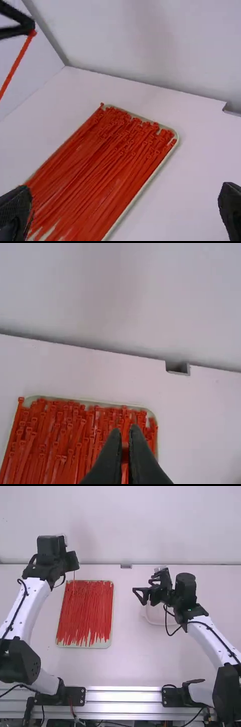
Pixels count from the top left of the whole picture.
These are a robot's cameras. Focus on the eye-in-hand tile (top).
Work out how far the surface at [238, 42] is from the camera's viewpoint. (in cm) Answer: 34.8
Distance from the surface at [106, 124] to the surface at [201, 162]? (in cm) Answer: 25.1
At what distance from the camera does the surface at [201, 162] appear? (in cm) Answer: 35.9
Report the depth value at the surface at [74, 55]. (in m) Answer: 0.835
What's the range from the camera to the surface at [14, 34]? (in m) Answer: 0.269
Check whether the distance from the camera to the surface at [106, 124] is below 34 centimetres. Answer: No
